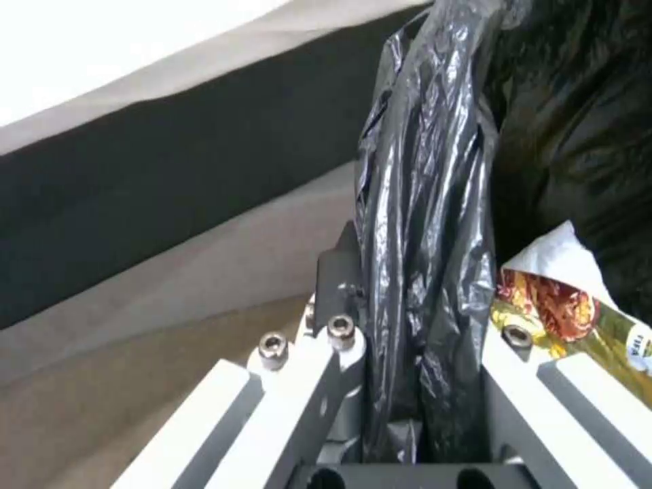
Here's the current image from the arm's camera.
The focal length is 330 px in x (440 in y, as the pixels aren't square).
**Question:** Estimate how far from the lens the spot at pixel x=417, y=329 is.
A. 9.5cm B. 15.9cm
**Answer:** A. 9.5cm

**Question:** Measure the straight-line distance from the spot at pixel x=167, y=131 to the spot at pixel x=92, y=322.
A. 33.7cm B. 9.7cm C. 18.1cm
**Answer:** C. 18.1cm

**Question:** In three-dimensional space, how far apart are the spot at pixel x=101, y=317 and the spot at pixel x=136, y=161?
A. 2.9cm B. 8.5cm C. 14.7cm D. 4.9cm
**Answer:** C. 14.7cm

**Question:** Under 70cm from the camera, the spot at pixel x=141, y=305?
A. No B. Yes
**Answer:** B. Yes

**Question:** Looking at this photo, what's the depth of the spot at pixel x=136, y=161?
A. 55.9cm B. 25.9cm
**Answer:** B. 25.9cm

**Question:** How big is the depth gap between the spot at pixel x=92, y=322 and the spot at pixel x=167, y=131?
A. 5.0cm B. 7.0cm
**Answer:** B. 7.0cm

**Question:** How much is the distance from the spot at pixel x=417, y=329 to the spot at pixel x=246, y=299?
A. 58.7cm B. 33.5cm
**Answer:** B. 33.5cm

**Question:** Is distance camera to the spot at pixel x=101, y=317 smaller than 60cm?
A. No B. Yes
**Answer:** B. Yes

